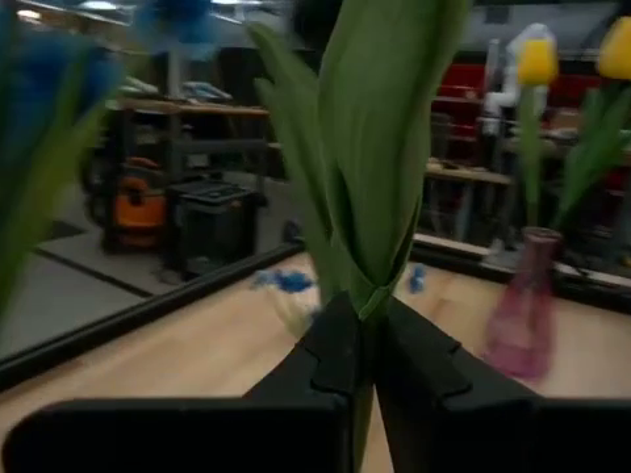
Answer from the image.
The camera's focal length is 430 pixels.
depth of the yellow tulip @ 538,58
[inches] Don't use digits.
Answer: Sixteen inches.
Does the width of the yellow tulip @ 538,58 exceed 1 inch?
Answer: Yes.
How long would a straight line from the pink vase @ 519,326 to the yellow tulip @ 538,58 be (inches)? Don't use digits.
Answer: Ten inches.
